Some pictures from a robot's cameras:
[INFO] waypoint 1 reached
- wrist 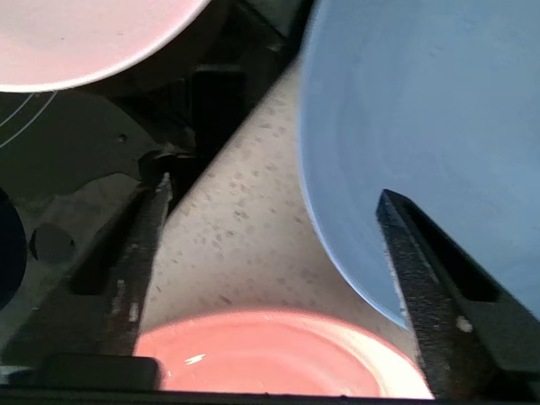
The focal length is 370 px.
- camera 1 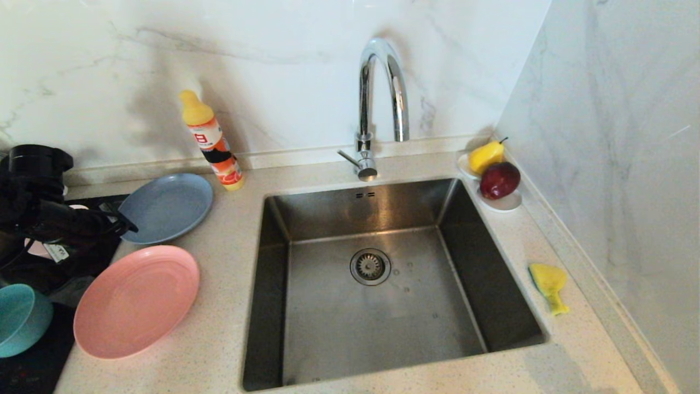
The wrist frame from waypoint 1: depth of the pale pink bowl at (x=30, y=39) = 0.120 m
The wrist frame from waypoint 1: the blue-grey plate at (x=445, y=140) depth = 0.170 m
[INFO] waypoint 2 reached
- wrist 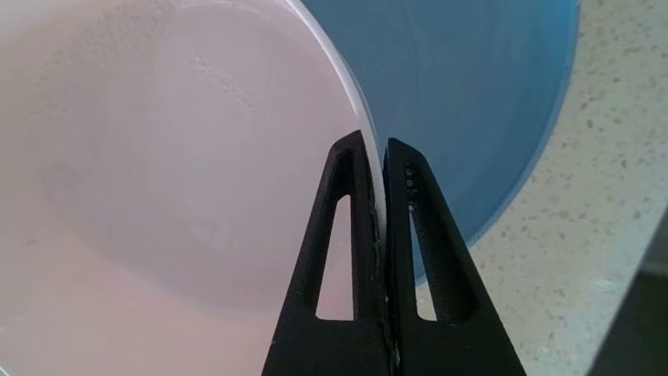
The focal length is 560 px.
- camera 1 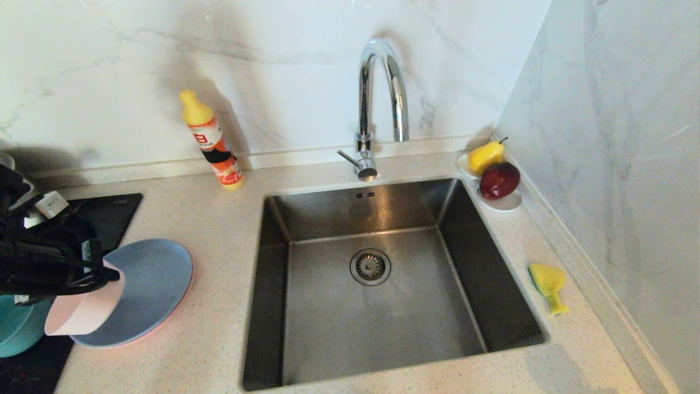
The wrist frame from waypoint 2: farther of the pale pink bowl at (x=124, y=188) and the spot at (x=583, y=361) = the spot at (x=583, y=361)
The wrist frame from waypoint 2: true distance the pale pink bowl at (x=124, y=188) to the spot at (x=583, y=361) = 0.248 m
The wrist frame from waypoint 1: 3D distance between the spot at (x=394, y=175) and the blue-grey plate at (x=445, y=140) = 0.029 m
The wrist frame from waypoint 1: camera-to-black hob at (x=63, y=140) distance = 0.136 m
